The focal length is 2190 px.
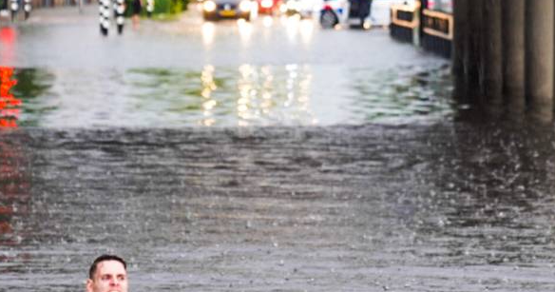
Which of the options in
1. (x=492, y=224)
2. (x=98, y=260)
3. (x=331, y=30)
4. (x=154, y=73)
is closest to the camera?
(x=98, y=260)

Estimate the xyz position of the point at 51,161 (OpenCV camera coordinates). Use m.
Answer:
(-1.85, 0.12, 18.07)

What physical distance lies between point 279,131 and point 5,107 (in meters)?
4.78

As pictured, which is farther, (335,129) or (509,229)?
(335,129)

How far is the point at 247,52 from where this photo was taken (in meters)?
45.6

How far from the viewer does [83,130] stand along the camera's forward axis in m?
21.7

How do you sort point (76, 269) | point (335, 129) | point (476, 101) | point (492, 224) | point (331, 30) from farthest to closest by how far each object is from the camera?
point (331, 30), point (476, 101), point (335, 129), point (492, 224), point (76, 269)

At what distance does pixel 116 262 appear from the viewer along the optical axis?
9.14m

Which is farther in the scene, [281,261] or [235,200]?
[235,200]

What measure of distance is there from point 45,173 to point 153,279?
621 centimetres

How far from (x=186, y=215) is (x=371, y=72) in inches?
850

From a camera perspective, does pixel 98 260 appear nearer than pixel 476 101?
Yes

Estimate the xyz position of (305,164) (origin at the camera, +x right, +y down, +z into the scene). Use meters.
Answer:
(0.23, 0.15, 17.89)

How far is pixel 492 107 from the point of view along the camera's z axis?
25636mm

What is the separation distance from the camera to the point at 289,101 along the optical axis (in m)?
27.2

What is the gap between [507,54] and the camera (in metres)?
28.7

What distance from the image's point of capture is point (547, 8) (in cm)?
2567

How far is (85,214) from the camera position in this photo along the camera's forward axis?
46.1ft

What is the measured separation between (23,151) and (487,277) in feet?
28.9

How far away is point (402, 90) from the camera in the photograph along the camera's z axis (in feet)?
97.0

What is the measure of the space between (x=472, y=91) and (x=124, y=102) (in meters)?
5.14

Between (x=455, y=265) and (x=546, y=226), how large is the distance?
200cm

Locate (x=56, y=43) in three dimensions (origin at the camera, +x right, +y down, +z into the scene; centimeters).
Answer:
(-501, -233, 4992)
